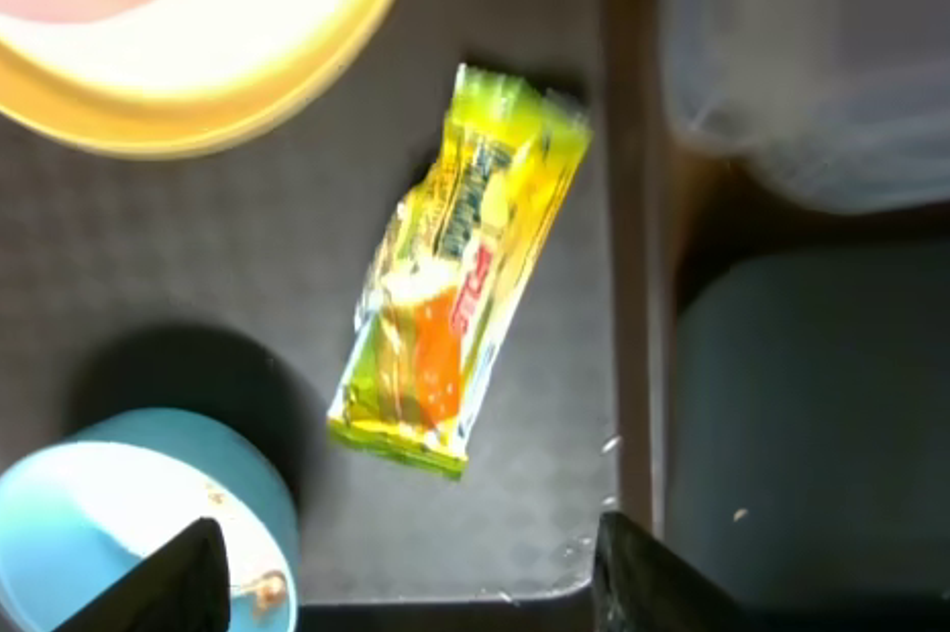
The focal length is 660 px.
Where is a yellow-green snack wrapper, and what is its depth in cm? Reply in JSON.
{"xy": [455, 325], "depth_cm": 22.3}
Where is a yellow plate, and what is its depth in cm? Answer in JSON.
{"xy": [141, 68], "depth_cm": 20.9}
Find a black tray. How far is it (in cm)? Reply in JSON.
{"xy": [865, 435], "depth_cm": 22.7}
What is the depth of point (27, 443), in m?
0.277
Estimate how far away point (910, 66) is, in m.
0.185
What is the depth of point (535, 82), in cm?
19.9
